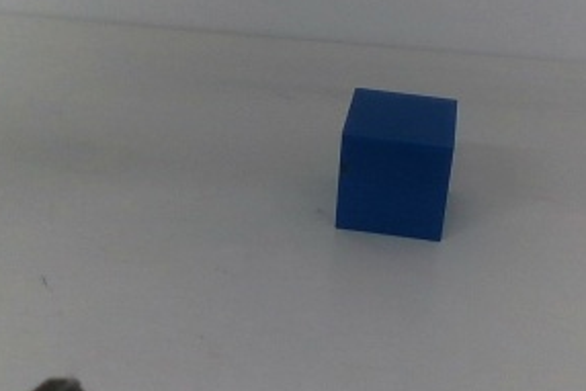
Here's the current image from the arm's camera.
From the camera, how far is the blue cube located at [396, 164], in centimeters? 42.2 centimeters.
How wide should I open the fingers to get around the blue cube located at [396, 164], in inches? 2.0 inches.
